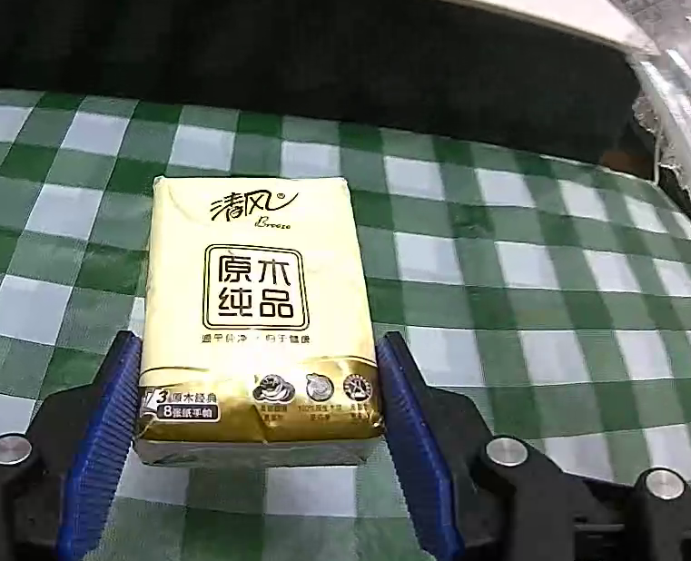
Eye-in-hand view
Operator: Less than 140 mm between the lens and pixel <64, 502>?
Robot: Yes.
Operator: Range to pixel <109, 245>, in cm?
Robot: The camera sees pixel <109, 245> at a depth of 23.8 cm.
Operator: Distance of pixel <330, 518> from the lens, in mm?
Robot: In camera coordinates, pixel <330, 518> has a depth of 189 mm.
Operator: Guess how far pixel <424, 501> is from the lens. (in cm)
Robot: Pixel <424, 501> is at a depth of 8.5 cm.
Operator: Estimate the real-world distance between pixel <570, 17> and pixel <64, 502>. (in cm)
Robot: Straight-line distance, pixel <570, 17> to pixel <64, 502>: 36.2 cm.
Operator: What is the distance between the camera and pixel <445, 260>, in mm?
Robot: Pixel <445, 260> is at a depth of 285 mm.
